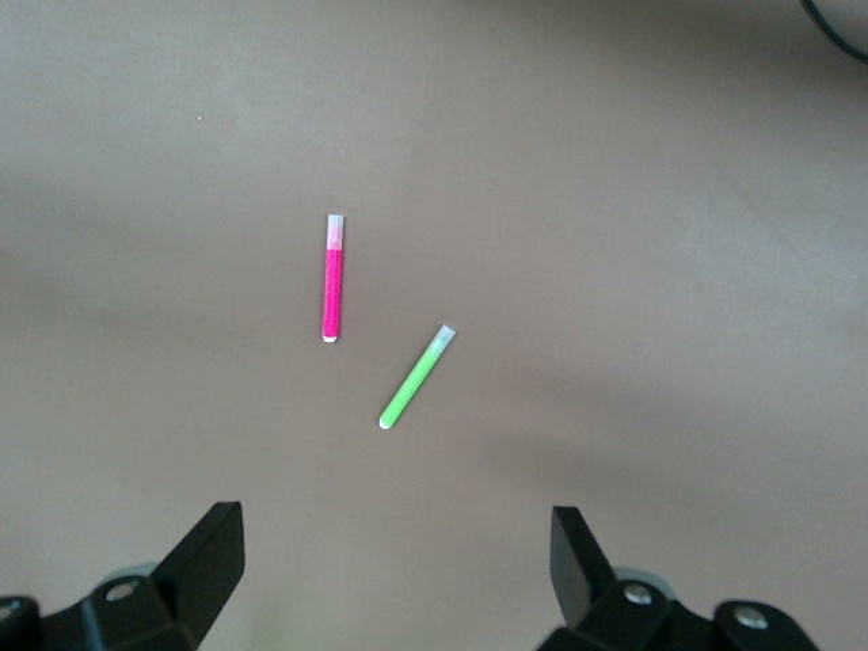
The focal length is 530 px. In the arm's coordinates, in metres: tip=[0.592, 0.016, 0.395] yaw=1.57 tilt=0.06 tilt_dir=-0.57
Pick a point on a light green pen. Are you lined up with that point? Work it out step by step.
Light green pen: at (438, 345)
Spot straight below the gripper: (436, 320)
Error right in the image ≈ 0.002 m
Error up in the image ≈ -0.025 m
Image right, in the arm's axes = (cos(yaw), sin(yaw)) = (cos(1.57), sin(1.57)) = (0.001, 1.000)
Image up, in the arm's axes = (-sin(yaw), cos(yaw)) = (-1.000, 0.001)
Move = error right · image right + error up · image up = 0.002 · (0.001, 1.000) + (-0.025) · (-1.000, 0.001) = (0.025, 0.002) m
New position = tip + move = (0.592, 0.016) + (0.025, 0.002) = (0.617, 0.018) m
Distance to move = √(0.025² + 0.002²) = 0.025 m
Lined up (within 0.02 m)? 0.025 ≥ 0.02, so no
